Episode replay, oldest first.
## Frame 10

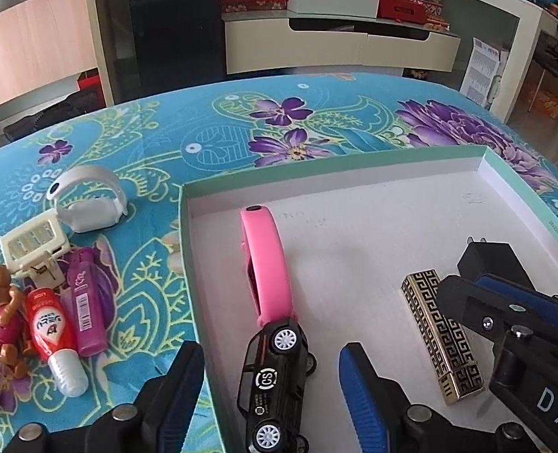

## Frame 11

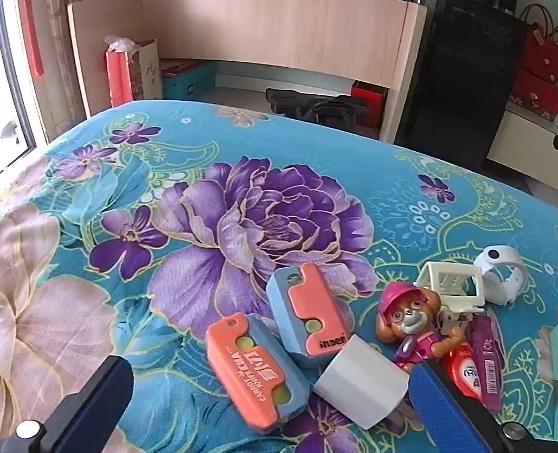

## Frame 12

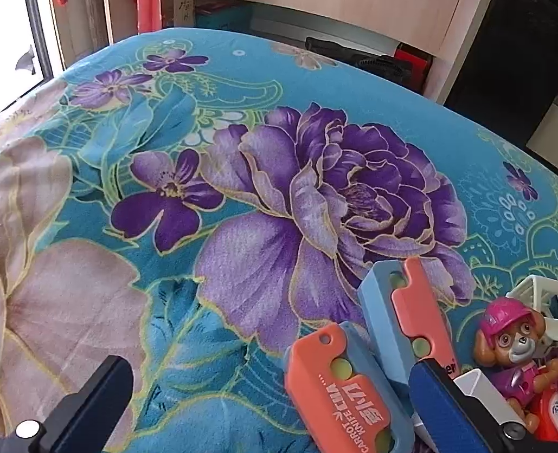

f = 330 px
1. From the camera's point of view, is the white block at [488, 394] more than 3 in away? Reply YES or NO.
YES.
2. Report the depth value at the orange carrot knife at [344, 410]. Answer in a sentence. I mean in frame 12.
The range from the camera to the orange carrot knife at [344, 410] is 4.6 in.
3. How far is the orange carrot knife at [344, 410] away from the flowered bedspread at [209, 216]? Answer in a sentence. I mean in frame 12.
The actual distance between the orange carrot knife at [344, 410] and the flowered bedspread at [209, 216] is close to 5.0 in.
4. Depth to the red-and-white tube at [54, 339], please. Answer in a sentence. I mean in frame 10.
The range from the camera to the red-and-white tube at [54, 339] is 5.8 in.
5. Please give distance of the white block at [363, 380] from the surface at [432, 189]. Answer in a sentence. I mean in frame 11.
distance from the white block at [363, 380] to the surface at [432, 189] is roughly 10.0 in
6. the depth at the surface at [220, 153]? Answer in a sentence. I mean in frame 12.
Looking through the camera, the surface at [220, 153] is about 8.6 in away.
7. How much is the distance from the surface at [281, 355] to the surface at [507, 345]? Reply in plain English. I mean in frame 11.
Straight-line distance, the surface at [281, 355] to the surface at [507, 345]: 7.4 in.
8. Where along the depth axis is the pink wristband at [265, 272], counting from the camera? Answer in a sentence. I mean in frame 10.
The pink wristband at [265, 272] appears at a camera distance of 5.9 in.
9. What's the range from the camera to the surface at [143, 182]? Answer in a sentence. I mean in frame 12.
The surface at [143, 182] lies at roughly 7.5 in from the camera.
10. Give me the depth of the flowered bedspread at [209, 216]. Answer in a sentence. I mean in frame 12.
From the lens, the flowered bedspread at [209, 216] is about 7.4 in away.
